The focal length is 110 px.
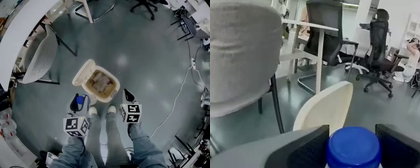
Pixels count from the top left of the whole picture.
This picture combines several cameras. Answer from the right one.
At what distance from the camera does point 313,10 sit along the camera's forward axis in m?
1.006

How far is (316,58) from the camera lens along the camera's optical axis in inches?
41.62

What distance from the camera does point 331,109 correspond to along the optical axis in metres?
0.290

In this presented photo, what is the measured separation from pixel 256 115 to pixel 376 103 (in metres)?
1.275

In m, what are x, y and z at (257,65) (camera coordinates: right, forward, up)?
(-0.172, 0.335, 0.051)

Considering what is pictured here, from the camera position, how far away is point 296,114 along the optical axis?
1.014 meters

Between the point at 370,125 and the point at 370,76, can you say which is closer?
the point at 370,125

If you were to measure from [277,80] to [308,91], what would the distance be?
45.5 centimetres

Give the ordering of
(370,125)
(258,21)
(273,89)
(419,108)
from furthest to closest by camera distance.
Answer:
(419,108) → (370,125) → (273,89) → (258,21)

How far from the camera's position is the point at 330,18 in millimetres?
907

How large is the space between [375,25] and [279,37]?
142.2 cm

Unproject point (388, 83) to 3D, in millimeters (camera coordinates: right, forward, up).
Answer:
(1240, 1630, -12)

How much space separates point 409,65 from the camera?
1.728 m

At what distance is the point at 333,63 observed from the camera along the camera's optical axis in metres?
1.090

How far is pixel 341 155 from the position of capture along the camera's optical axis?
7.5 centimetres

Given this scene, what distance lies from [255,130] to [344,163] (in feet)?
3.028

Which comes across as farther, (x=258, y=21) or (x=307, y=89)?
(x=307, y=89)

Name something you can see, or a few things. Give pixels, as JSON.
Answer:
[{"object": "lid", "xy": [353, 153]}]
